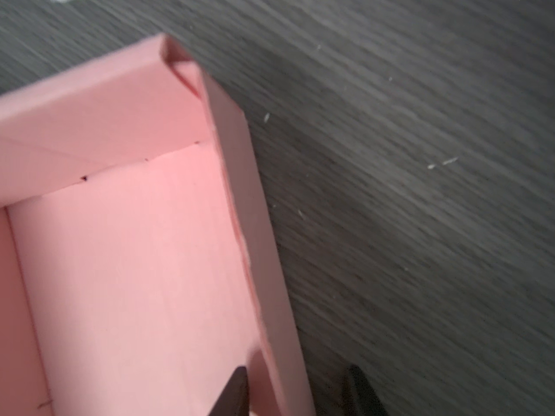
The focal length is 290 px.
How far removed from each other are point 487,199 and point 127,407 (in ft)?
0.461

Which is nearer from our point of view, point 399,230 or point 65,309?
point 399,230

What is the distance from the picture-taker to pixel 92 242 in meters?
0.112

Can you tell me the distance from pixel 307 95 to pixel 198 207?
0.051 metres

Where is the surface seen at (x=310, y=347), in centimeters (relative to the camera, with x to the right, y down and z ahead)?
(1.2, 4.5, 9.8)

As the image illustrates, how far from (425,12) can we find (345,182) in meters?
0.056

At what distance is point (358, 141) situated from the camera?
9.5 centimetres

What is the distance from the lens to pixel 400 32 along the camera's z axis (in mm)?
92

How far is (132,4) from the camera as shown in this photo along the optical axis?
11.1 cm

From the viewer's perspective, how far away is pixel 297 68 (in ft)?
0.323

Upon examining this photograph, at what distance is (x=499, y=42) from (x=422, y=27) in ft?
0.076

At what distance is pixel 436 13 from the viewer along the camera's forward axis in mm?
89

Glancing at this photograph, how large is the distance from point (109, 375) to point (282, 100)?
111 mm

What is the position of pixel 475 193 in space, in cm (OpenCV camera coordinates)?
(6.2, -0.4, 8.7)

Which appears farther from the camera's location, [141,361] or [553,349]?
[141,361]

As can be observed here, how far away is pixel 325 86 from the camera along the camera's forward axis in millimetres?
97

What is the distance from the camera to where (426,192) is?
9.0 centimetres

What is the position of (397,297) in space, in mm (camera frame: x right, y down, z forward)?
(39, 27, 92)

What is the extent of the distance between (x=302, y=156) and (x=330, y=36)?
0.038 m

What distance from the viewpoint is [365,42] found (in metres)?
0.094
